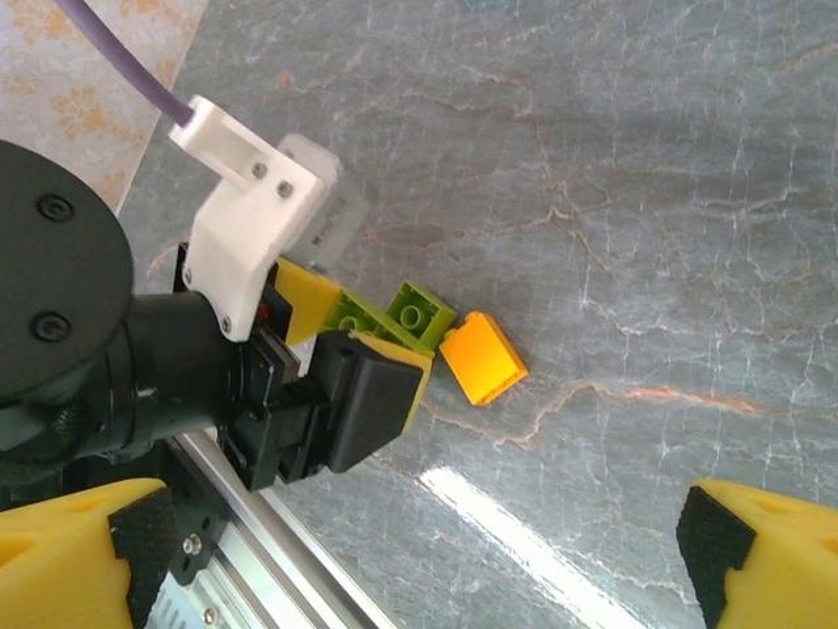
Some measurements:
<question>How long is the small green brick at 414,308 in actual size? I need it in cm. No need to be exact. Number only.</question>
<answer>4</answer>
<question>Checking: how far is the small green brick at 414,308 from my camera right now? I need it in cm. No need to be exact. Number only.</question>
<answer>29</answer>
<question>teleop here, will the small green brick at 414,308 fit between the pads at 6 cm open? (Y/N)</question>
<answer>Y</answer>
